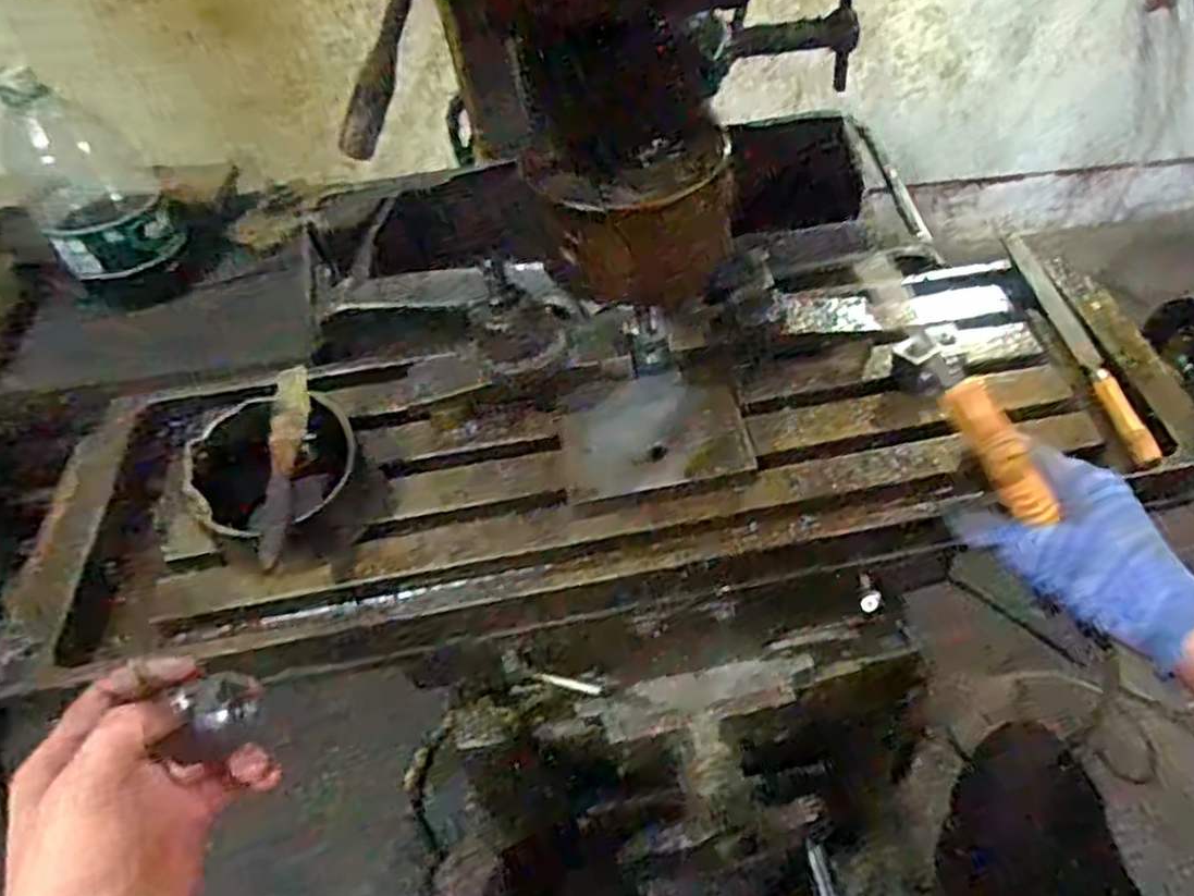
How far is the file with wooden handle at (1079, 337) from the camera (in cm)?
63.3
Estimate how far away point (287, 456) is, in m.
0.498
